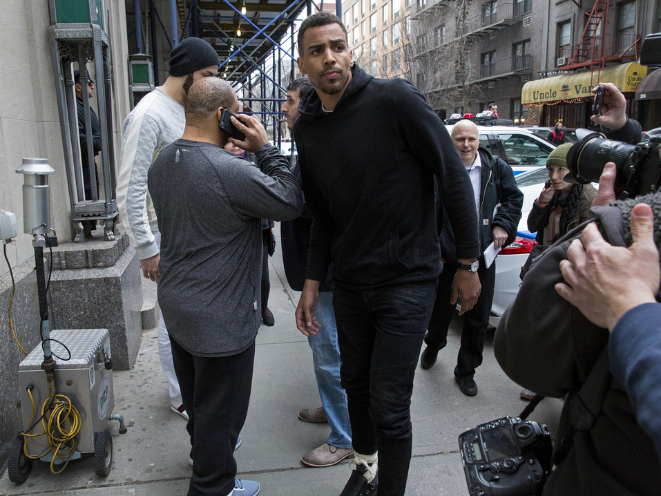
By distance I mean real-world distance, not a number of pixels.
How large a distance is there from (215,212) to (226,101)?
0.48 metres

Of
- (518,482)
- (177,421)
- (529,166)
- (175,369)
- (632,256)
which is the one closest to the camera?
(632,256)

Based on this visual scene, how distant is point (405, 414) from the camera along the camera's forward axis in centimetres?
221

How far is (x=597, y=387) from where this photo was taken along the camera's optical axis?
43.6 inches

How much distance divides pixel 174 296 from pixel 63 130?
2148mm

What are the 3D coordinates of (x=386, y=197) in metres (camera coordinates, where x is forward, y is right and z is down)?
(2.17, 0.23, -0.21)

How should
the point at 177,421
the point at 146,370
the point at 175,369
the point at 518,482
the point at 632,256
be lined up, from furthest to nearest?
1. the point at 146,370
2. the point at 177,421
3. the point at 175,369
4. the point at 518,482
5. the point at 632,256

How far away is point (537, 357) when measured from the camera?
3.95 ft

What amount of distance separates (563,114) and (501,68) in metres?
6.63

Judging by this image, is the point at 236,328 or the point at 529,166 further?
the point at 529,166

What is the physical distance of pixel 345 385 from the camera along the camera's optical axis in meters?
2.45

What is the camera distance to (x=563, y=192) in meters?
3.54

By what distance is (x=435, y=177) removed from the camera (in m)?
2.39

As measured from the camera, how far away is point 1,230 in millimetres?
2709

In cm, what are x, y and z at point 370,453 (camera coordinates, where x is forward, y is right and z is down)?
(249, 19, 98)

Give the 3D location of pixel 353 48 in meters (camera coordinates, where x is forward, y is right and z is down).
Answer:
(57.02, 2.57, -21.78)

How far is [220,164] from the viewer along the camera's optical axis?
6.69 ft

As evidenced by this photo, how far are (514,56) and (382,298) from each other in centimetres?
2988

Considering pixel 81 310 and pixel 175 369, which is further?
pixel 81 310

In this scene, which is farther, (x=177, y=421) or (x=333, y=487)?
(x=177, y=421)

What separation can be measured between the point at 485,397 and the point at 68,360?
8.78 ft

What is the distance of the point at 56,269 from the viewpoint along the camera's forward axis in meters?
3.61

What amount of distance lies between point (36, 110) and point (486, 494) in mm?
3493
